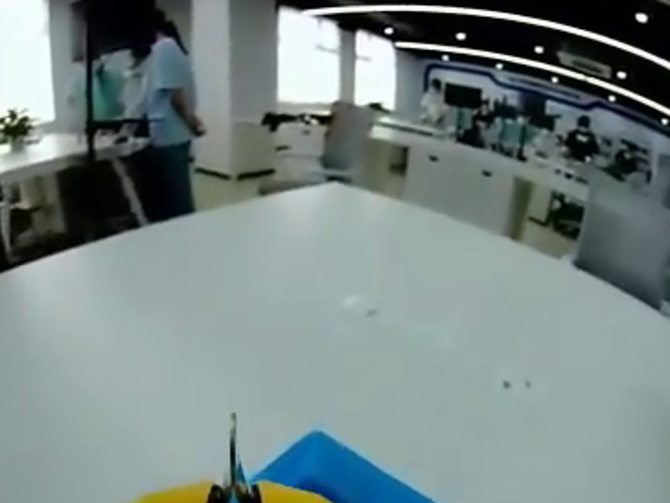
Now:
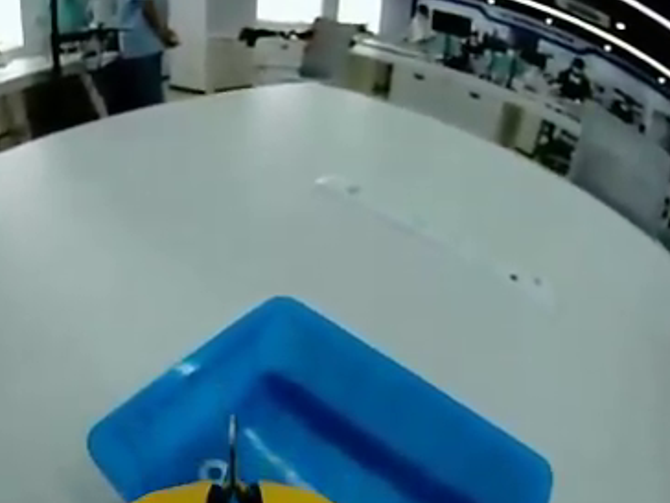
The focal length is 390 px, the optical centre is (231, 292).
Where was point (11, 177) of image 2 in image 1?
[56, 281]
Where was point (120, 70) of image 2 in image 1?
[150, 158]
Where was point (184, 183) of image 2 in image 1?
[225, 306]
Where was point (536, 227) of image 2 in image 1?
[535, 326]
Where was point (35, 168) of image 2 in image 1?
[78, 274]
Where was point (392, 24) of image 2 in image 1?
[407, 99]
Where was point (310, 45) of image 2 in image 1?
[329, 131]
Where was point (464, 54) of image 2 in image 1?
[476, 124]
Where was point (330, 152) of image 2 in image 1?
[351, 267]
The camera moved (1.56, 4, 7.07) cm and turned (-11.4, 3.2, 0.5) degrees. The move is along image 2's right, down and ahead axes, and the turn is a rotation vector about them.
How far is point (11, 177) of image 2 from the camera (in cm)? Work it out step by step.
Same point in image 1: (56, 281)
Lens distortion: too large to triangulate
Depth ~ 45.5 cm
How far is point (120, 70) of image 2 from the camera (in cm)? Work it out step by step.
Same point in image 1: (150, 158)
Lens distortion: too large to triangulate
Depth ~ 179.4 cm
